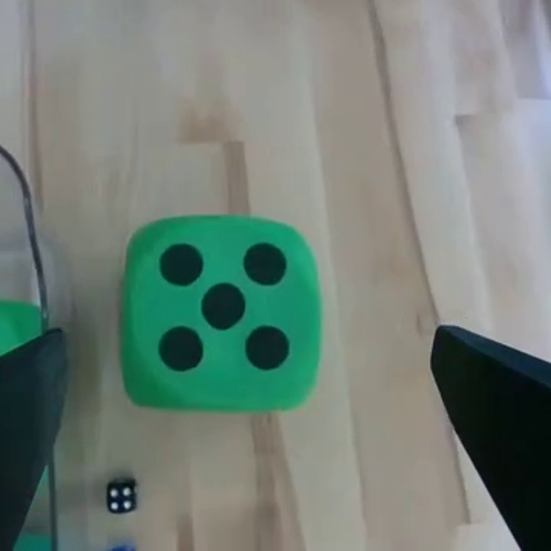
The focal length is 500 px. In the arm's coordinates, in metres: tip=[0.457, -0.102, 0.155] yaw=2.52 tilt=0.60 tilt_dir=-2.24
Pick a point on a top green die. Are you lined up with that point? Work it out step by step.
Top green die: pixel (222, 311)
Going straight down, the gripper lands at: (237, 375)
Error right in the picture ≈ -0.005 m
Error up in the picture ≈ 0.025 m
Picture right, in the arm's axes = (cos(yaw), sin(yaw)) = (cos(2.52), sin(2.52)) = (-0.813, 0.582)
Picture up, in the arm's axes = (-sin(yaw), cos(yaw)) = (-0.582, -0.813)
Move = error right × picture right + error up × picture up = -0.005 × (-0.813, 0.582) + 0.025 × (-0.582, -0.813) = (-0.010, -0.023) m
Target = tip + move = (0.457, -0.102) + (-0.010, -0.023) = (0.447, -0.125) m
Distance to move = √((-0.010)² + (-0.023)²) = 0.025 m
Lined up (within 0.02 m)? 0.025 ≥ 0.02, so no
